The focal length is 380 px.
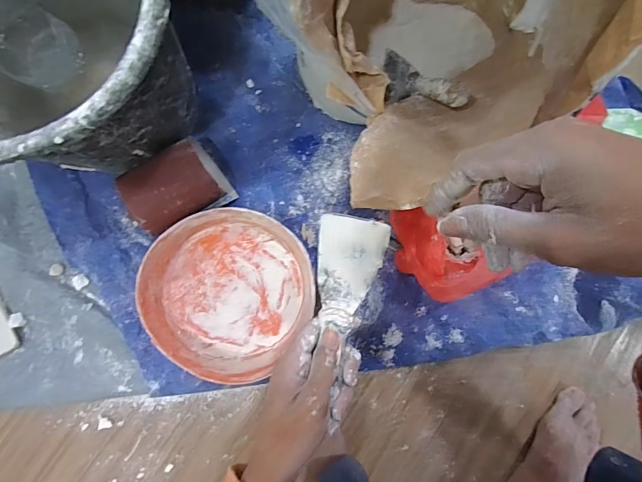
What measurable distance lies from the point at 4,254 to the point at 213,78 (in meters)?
0.351

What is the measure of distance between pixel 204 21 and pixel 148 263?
34.9cm

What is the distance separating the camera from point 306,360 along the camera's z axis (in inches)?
13.07

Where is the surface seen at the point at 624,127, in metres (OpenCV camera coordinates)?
(0.447, -0.167, 0.510)

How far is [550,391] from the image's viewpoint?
0.522 meters

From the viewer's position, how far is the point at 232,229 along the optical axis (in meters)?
0.530

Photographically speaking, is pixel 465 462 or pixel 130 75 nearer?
pixel 130 75

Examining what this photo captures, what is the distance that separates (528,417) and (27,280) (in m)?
0.705

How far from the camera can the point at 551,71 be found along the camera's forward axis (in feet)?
0.748

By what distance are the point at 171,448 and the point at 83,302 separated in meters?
0.222

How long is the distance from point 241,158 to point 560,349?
537 mm

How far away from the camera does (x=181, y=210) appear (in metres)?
0.480

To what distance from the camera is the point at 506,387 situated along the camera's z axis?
1.707ft

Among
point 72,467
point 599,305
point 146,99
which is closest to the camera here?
point 146,99

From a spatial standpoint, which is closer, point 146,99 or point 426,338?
point 146,99

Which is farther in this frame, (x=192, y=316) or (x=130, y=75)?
(x=192, y=316)

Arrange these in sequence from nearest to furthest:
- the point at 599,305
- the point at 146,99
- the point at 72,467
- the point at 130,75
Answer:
the point at 130,75
the point at 146,99
the point at 599,305
the point at 72,467

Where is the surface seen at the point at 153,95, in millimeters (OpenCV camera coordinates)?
(-168, -148, 402)

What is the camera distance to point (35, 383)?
0.515 m

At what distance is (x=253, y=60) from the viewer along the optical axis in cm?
53.7

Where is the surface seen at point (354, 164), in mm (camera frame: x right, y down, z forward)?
(36, -80, 388)

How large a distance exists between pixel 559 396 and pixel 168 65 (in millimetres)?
654

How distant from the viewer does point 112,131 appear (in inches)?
15.05
